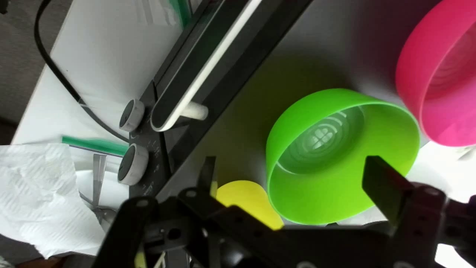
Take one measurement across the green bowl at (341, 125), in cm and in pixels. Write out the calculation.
Real size ≈ 12.6 cm
Opposite edges: (266, 156), (415, 156)
Size in the image = 415 - 266 = 149 px
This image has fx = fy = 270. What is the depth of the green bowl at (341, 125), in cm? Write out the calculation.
Depth = focal length * real size / size in the image = 270 * 12.6 / 149 = 22.8 cm
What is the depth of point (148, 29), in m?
0.360
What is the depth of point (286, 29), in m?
0.186
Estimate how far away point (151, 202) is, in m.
0.107
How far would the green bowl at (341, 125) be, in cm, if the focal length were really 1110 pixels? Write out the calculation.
Depth = focal length * real size / size in the image = 1110 * 12.6 / 149 = 93.9 cm
